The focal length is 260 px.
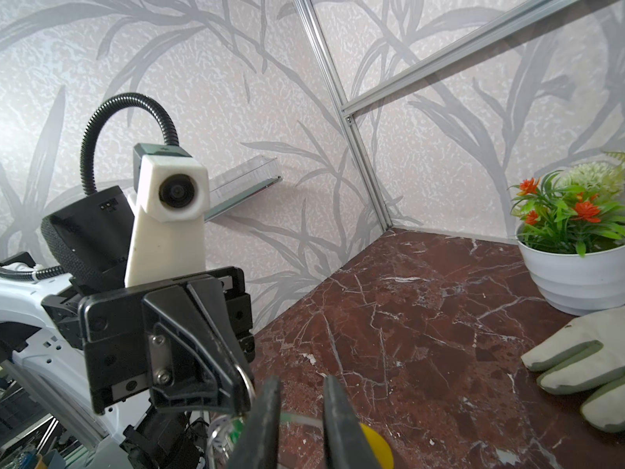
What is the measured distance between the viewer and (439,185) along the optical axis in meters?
0.72

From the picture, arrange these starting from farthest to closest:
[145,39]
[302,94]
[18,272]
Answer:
[302,94]
[145,39]
[18,272]

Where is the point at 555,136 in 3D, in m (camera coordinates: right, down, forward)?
(0.417, -0.159, 0.482)

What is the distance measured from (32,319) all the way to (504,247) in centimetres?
78.7

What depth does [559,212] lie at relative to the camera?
0.35 meters

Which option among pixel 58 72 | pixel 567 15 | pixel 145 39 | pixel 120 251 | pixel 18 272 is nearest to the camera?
pixel 120 251

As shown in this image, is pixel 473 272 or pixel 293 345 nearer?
pixel 473 272

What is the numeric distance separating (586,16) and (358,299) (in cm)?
57.6

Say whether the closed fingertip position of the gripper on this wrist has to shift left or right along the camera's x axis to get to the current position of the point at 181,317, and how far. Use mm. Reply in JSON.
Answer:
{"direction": "left", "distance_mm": 62}

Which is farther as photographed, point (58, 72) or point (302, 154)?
point (302, 154)

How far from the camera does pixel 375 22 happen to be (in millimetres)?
634

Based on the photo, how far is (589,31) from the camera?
39.4 cm

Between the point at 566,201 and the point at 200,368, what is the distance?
0.45 meters

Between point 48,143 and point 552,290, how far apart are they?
38.70 inches

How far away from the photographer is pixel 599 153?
1.474 feet

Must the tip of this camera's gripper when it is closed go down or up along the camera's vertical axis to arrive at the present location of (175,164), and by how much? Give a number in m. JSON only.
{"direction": "up", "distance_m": 0.087}

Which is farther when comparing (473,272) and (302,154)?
(302,154)

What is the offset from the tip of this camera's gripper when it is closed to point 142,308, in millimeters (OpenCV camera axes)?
(-88, -12, 48)

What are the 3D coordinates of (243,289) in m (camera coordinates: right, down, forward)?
(-0.055, 0.041, 0.206)

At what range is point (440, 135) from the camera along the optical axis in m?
0.65

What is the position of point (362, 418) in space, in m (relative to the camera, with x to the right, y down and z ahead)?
(0.076, 0.267, 0.411)

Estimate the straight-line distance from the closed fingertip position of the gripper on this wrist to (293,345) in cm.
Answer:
56.9

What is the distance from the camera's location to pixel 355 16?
667 mm

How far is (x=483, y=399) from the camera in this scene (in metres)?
0.37

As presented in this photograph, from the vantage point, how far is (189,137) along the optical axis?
2.219 ft

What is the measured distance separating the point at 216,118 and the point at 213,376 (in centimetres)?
71.6

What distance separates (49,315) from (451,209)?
0.81 meters
